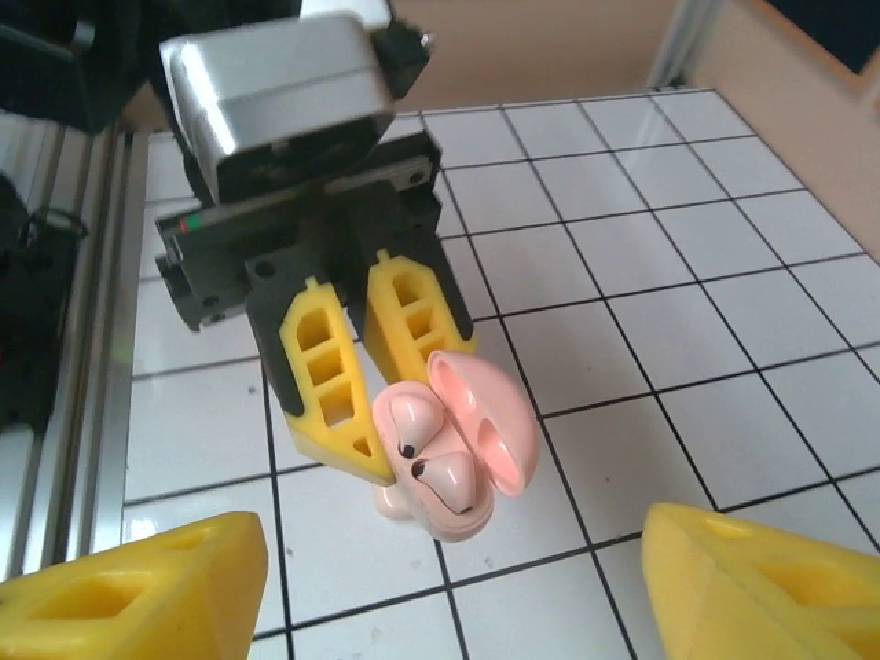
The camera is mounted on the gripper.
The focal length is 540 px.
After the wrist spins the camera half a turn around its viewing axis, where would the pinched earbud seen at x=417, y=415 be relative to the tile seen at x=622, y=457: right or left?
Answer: right
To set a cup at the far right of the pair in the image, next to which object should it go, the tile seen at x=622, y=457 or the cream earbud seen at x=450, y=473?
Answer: the tile
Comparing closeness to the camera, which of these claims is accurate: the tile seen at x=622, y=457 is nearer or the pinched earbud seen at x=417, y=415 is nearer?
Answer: the pinched earbud is nearer
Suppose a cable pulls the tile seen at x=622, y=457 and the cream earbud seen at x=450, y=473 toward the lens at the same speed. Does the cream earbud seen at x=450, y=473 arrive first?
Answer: yes
